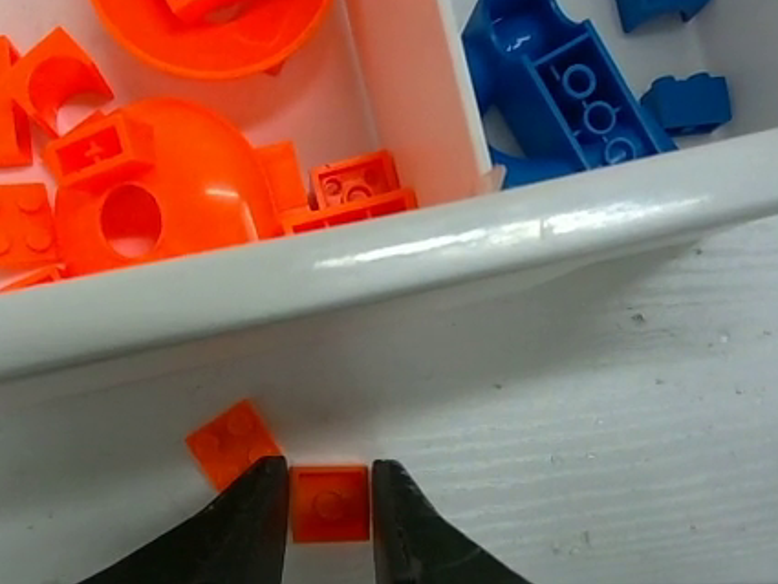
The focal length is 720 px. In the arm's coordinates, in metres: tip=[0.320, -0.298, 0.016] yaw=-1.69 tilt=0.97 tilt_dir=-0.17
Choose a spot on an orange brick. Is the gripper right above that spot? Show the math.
Orange brick: at (328, 495)
Going straight down, the gripper lands at: (338, 474)
Gap right in the image: about -0.003 m
Gap up in the image: about -0.004 m
Image right, in the arm's axes = (cos(yaw), sin(yaw)) = (cos(-1.69), sin(-1.69)) = (-0.119, -0.993)
Image up, in the arm's axes = (-sin(yaw), cos(yaw)) = (0.993, -0.119)
Move = gap right * image right + gap up * image up = -0.003 * (-0.119, -0.993) + (-0.004) * (0.993, -0.119) = (-0.004, 0.003) m
Target = tip + move = (0.320, -0.298) + (-0.004, 0.003) = (0.316, -0.295) m
Length of the move = sqrt((-0.004)^2 + 0.003^2) = 0.005 m
Lined up (within 0.02 m)? 0.005 < 0.02, so yes
